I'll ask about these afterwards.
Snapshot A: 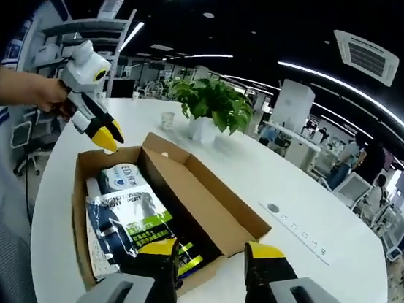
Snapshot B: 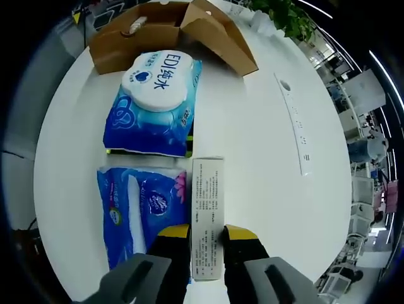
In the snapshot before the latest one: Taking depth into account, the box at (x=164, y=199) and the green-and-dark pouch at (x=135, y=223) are 0.07 meters apart.
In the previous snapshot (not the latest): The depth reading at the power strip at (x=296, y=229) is 0.33 meters.
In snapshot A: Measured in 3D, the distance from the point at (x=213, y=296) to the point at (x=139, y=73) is 7.16 meters.
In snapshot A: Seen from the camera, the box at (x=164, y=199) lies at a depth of 0.25 meters.
